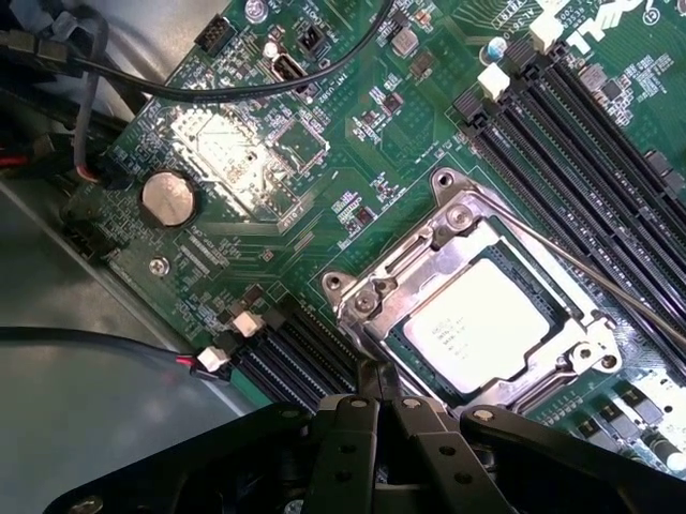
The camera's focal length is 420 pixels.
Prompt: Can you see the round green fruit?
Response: no

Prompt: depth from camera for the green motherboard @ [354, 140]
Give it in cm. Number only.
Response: 15.2

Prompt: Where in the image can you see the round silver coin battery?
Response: [169, 197]

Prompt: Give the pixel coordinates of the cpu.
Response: [481, 324]

